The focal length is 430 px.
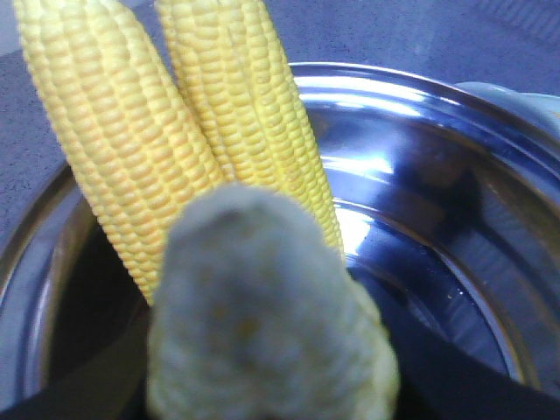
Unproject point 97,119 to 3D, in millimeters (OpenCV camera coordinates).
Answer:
(-55, -23, 138)

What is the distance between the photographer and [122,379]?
0.070 meters

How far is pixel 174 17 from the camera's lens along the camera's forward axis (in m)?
0.155

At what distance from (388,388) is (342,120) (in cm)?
17.4

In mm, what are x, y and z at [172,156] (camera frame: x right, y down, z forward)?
(-34, -12, 149)

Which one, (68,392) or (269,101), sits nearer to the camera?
(68,392)

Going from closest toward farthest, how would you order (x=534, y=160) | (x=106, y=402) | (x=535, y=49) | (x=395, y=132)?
(x=106, y=402)
(x=534, y=160)
(x=395, y=132)
(x=535, y=49)

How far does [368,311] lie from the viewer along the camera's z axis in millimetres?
90

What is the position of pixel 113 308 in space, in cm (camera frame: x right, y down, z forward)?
(-6.6, 4.9, 18.2)

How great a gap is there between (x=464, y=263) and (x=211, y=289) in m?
0.198

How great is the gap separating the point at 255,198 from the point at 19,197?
0.331 metres

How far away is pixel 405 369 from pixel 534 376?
0.163 meters

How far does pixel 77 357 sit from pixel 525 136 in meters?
0.203

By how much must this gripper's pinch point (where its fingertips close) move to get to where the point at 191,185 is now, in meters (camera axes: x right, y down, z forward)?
(-0.029, -0.032, 0.034)

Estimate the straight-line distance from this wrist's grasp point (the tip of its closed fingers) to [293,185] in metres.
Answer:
0.073

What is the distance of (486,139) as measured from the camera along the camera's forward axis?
204mm

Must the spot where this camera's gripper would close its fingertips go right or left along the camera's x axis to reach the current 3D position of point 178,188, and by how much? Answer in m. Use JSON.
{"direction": "left", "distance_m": 0.032}

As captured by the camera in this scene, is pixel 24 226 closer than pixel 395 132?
Yes

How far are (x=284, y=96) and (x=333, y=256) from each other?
108mm

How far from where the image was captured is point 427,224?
24.0 centimetres

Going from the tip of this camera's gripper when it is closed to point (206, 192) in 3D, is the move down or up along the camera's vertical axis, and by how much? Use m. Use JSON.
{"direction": "up", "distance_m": 0.030}

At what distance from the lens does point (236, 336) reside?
0.066m

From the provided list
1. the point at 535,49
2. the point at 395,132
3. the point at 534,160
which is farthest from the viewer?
the point at 535,49

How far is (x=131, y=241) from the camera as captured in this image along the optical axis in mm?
151

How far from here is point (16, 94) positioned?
419 mm

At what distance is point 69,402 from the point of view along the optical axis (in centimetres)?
6.4

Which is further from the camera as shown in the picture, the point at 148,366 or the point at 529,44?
the point at 529,44
